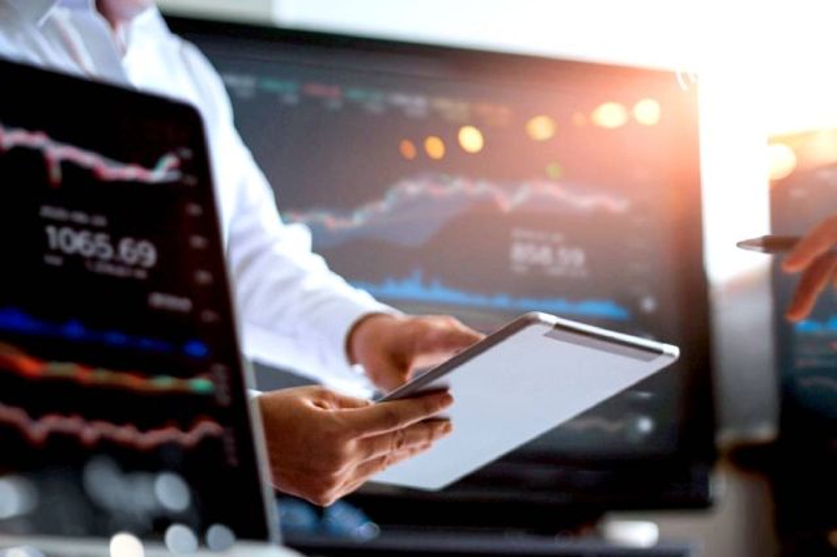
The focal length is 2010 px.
Okay, the shirt sleeve at 277,260 versus the computer monitor at 500,230: which one's closer to the camera? Answer in a sentence.
The shirt sleeve is closest.
At what distance from the camera does the tablet at 521,391 appear? Tell me briefly.
Looks like 1.33 m.
Tell me the width of the computer monitor at 500,230 in the real world. Tell me briefly.
Best guess: 0.50 m.
